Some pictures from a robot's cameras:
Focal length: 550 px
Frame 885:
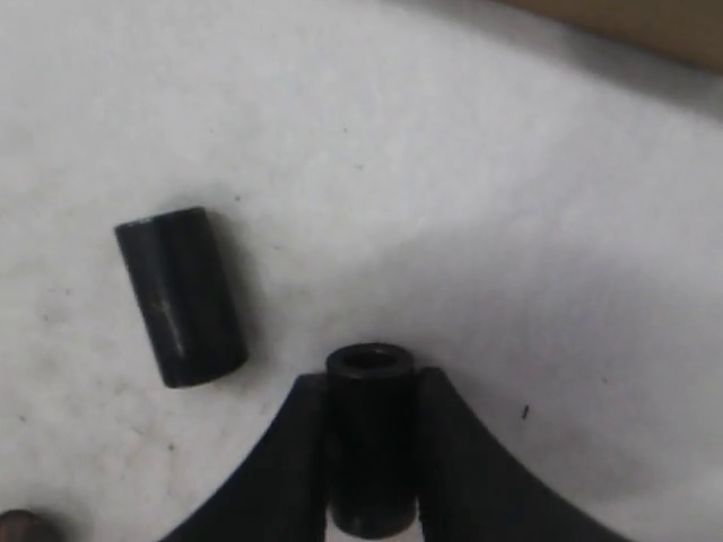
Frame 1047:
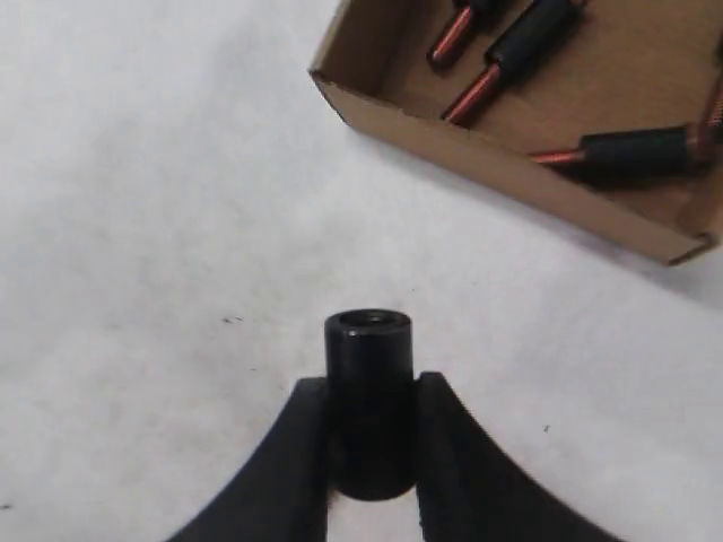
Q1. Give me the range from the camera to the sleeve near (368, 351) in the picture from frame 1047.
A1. approx. 10.1 cm

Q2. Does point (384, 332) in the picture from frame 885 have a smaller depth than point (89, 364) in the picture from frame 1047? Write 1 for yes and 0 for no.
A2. 1

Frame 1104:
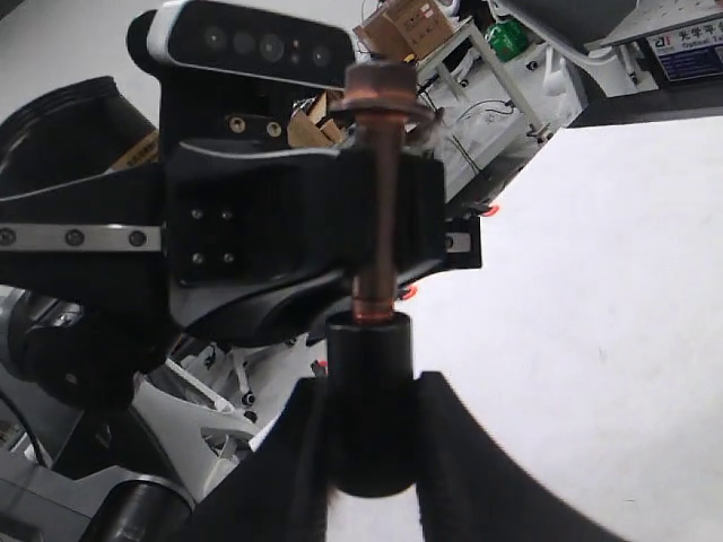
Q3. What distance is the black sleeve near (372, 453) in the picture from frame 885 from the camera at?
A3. approx. 10.5 cm

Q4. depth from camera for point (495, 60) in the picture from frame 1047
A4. approx. 19.7 cm

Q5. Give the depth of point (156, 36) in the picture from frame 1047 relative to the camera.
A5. approx. 22.1 cm

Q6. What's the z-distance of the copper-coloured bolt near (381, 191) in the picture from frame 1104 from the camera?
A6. approx. 10.3 cm

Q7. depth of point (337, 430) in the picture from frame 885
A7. approx. 10.7 cm

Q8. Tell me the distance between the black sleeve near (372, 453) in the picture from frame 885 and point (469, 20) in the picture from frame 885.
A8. approx. 8.3 cm

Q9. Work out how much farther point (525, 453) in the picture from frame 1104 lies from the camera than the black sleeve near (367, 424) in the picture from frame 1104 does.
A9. approx. 29.5 cm

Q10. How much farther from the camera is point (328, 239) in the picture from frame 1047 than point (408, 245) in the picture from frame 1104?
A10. 10.4 cm

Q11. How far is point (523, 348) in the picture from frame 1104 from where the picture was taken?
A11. approx. 47.7 cm

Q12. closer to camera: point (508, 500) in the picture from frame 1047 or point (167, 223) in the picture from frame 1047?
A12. point (508, 500) in the picture from frame 1047

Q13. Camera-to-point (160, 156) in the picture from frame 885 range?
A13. approx. 11.2 cm

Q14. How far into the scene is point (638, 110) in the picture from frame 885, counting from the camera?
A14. approx. 10.8 cm

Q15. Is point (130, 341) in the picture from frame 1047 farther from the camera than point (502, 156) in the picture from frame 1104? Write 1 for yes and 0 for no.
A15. 0

